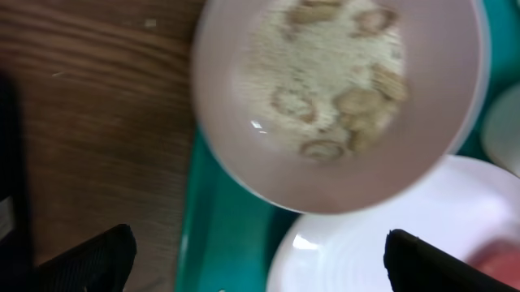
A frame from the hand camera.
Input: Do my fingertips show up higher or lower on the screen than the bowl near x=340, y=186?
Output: In the picture, the fingertips appear lower than the bowl near x=340, y=186.
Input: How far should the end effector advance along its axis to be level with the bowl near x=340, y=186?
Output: About 45 mm.
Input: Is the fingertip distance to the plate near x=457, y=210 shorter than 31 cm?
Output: yep
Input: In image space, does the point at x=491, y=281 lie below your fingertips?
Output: Yep.
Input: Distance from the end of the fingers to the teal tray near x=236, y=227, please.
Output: The gap is 86 mm.
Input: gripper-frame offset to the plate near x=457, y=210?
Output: Move 133 mm right, 43 mm down and 68 mm forward.
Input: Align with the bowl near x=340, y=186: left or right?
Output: Right, judging by the image.
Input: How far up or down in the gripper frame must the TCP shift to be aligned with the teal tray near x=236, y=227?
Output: It's 55 mm down in the gripper's frame.
